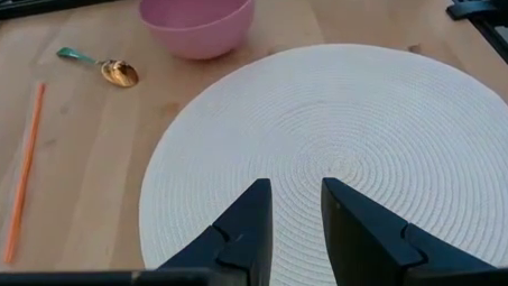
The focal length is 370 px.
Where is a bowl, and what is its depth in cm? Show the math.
Position in the image: (187, 10)
Opposite edges: (140, 13), (252, 13)
Span in the image = 252 - 140 = 112 px
Actual span ≈ 14.4 cm
Depth = focal length · actual span / span in the image = 370 · 14.4 / 112 = 47.6 cm
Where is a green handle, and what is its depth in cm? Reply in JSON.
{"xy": [66, 52], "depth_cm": 53.1}
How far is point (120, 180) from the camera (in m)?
0.366
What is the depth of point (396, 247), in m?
0.065
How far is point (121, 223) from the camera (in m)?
0.333
